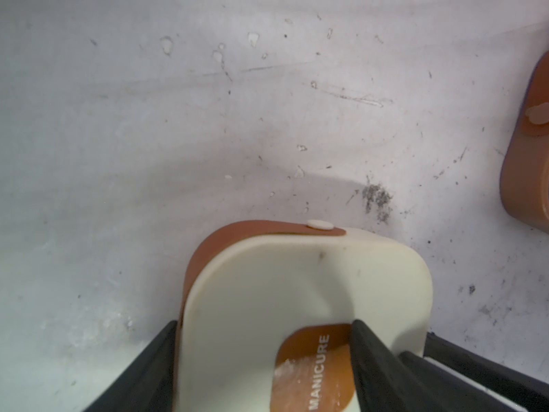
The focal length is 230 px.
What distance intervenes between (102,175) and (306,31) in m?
0.100

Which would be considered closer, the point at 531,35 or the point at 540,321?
the point at 531,35

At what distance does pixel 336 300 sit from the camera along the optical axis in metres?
0.091

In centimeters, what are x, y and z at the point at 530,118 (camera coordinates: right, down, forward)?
(15.1, -4.8, 14.0)

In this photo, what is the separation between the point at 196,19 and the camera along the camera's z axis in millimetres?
87

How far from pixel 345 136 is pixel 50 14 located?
0.118 meters

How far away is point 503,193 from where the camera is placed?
0.150m

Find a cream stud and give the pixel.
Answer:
(318, 224)

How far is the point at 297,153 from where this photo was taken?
106 millimetres

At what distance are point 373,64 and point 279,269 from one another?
3.97 inches

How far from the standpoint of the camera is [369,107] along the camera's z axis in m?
0.114

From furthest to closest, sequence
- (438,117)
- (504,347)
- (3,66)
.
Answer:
(504,347) > (438,117) > (3,66)

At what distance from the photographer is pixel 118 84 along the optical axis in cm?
8.2

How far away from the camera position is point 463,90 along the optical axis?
0.131 meters

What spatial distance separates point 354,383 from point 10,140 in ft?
0.485

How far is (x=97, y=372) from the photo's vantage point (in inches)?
3.67

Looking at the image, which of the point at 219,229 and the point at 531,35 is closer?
the point at 219,229

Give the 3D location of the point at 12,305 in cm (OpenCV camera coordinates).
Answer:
(-9.5, 3.3, 8.1)

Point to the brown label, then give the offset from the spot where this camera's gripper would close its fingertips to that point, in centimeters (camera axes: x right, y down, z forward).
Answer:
(315, 371), offset (1.8, 1.2, -0.3)
